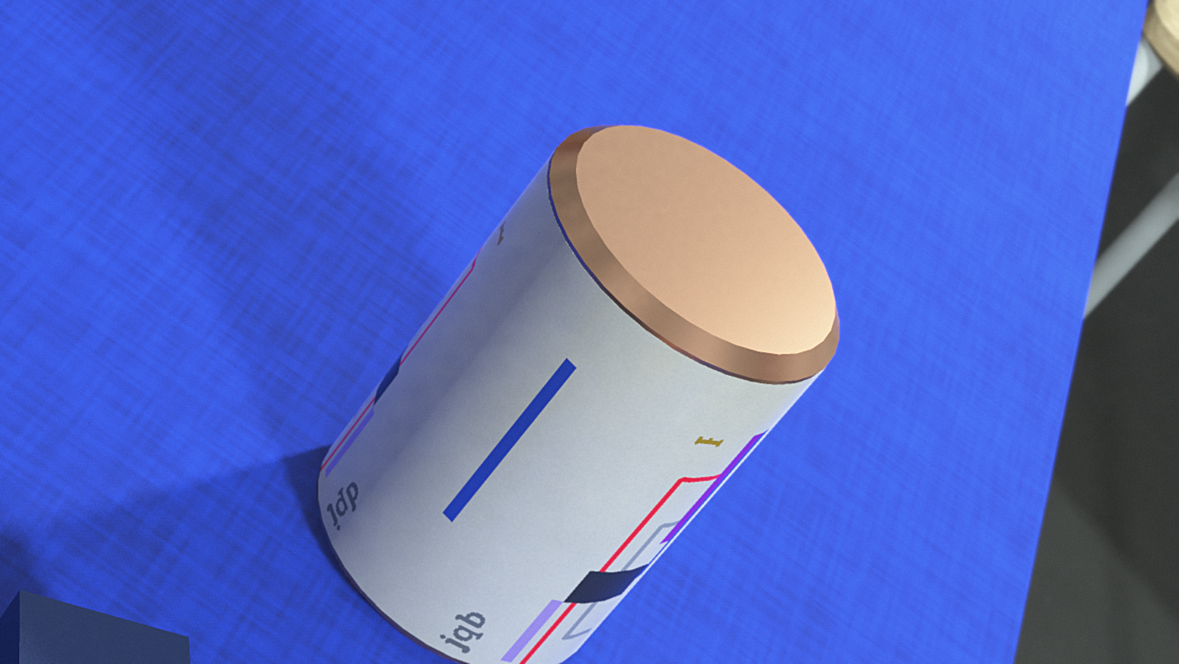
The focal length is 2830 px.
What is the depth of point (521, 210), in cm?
59.8
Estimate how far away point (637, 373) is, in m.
0.579
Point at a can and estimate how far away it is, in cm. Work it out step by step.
Location: (576, 398)
Edges: (405, 635), (750, 178)
Apparent size = √((750 - 405)² + (635 - 178)²) = 573 px
Physical size ≈ 12.7 cm
Distance = focal length · physical size / apparent size = 2830 · 12.7 / 573 = 62.7 cm
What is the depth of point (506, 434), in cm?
59.7
